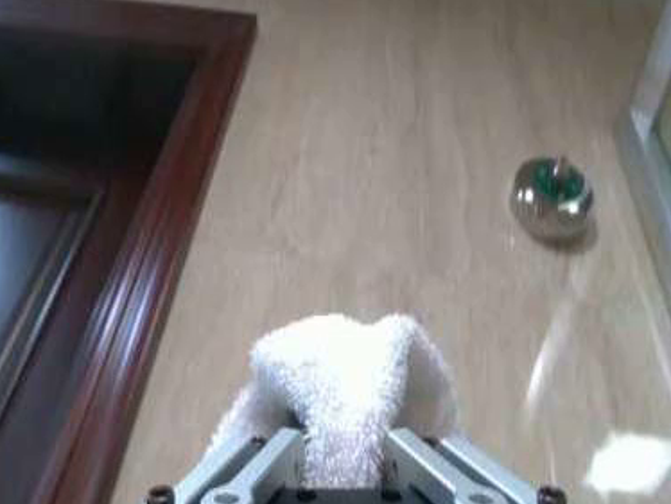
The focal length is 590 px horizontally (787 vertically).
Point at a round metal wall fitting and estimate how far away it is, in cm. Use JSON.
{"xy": [551, 199], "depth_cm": 68.4}
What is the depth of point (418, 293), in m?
0.620
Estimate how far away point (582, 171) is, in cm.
74.8
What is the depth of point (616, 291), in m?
0.632
